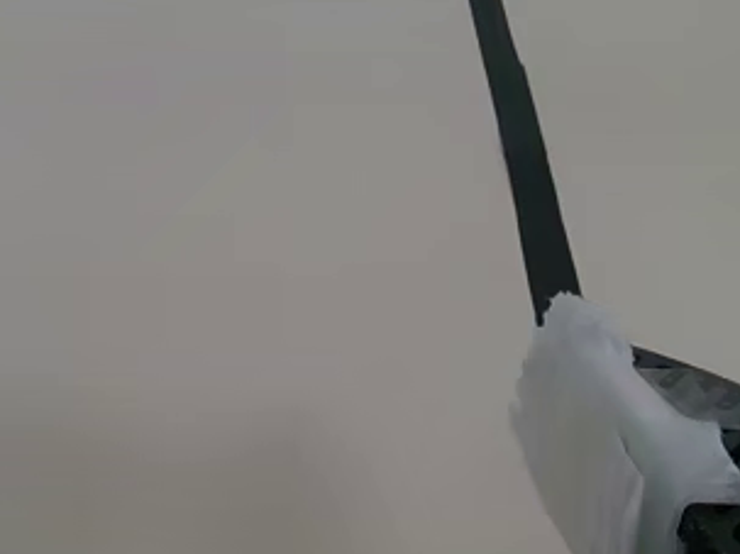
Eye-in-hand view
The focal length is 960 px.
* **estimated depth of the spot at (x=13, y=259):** 15.0 inches
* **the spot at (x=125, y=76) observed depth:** 18.5 inches
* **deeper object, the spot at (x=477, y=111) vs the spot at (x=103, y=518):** the spot at (x=477, y=111)
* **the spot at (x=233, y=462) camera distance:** 12.8 inches
